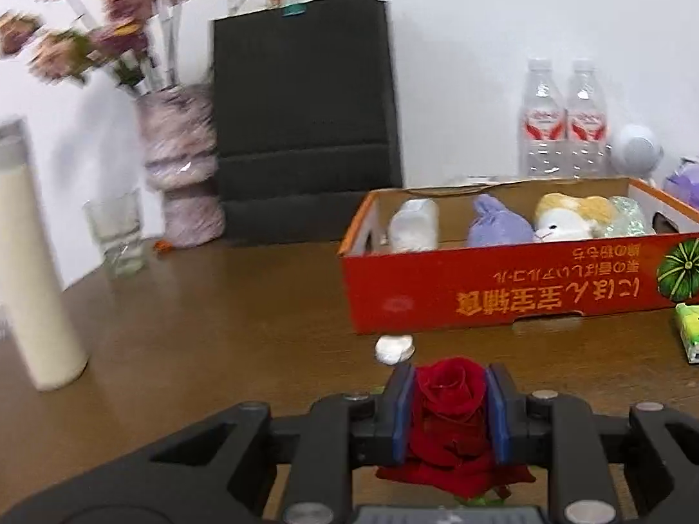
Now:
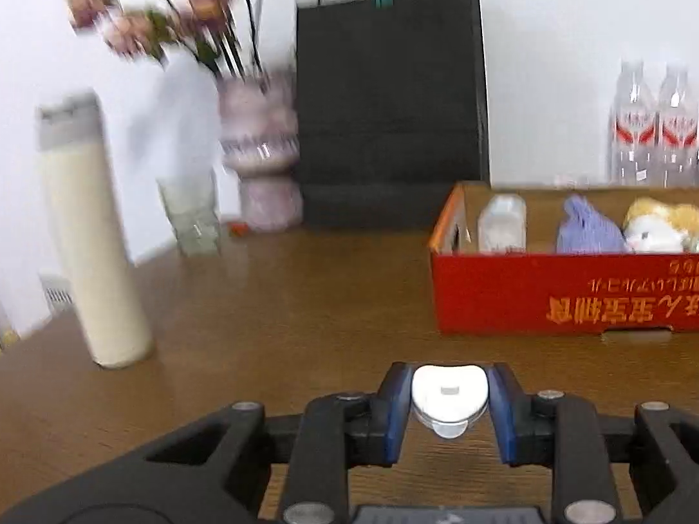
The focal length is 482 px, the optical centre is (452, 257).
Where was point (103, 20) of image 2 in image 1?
[28, 45]
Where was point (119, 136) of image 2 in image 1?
[45, 162]
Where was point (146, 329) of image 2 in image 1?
[81, 350]
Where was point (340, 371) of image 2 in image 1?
[264, 376]
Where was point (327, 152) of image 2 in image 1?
[245, 167]
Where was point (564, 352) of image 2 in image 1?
[477, 343]
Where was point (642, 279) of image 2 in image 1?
[547, 267]
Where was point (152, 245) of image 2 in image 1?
[82, 269]
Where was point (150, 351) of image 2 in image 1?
[85, 372]
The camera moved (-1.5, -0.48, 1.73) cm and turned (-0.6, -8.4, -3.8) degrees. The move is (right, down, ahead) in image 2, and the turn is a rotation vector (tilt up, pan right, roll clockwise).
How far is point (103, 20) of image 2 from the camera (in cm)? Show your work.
Same point in image 1: (28, 45)
Lens distortion: too large to triangulate
Estimated depth: about 51.4 cm
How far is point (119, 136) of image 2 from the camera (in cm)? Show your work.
Same point in image 1: (45, 162)
Lens distortion: too large to triangulate
Estimated depth: about 79.9 cm
